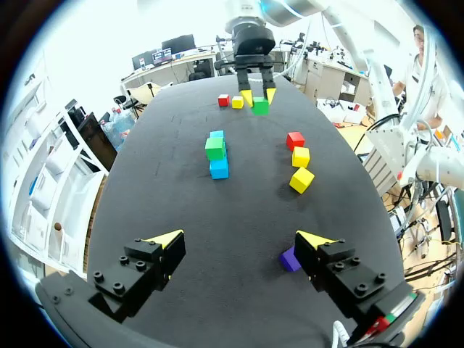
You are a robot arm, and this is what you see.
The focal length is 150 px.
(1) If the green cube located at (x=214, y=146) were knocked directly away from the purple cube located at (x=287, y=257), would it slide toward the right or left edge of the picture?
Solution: left
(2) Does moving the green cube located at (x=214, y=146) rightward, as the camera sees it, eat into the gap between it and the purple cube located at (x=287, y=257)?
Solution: yes
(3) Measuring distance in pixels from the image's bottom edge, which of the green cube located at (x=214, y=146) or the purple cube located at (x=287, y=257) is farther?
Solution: the green cube
